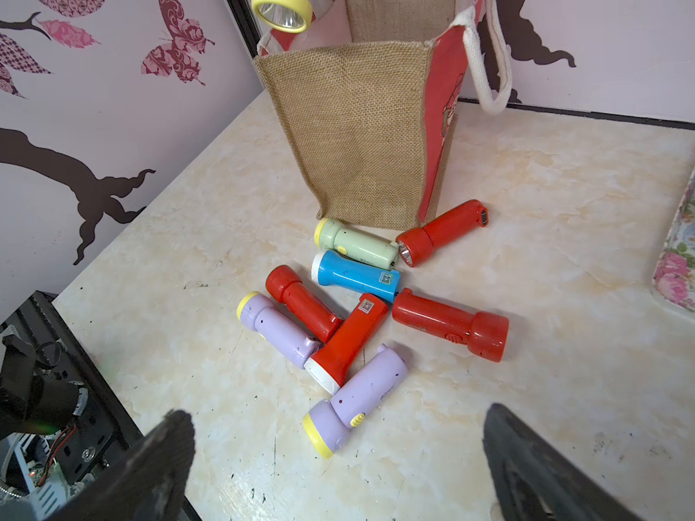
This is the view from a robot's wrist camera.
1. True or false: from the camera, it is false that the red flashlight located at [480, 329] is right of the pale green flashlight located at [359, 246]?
false
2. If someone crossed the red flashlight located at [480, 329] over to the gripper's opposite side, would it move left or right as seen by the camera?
left
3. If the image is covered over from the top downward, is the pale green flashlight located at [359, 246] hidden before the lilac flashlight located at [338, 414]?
yes
